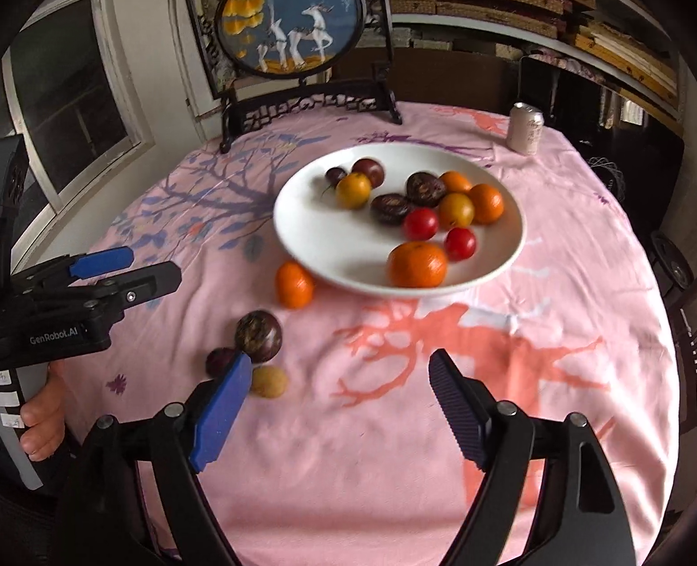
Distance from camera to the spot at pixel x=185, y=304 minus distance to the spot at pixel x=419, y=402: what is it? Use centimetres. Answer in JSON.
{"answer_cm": 7.2}
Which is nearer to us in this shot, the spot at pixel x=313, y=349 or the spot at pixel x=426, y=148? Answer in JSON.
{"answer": "spot at pixel x=313, y=349"}
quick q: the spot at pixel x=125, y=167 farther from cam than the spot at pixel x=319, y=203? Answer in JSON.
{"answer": true}
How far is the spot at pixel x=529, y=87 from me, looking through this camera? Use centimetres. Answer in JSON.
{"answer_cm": 68.7}
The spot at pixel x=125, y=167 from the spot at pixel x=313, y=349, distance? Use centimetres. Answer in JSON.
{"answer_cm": 132.9}
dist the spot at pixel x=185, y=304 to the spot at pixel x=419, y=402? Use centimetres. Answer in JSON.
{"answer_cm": 23.1}
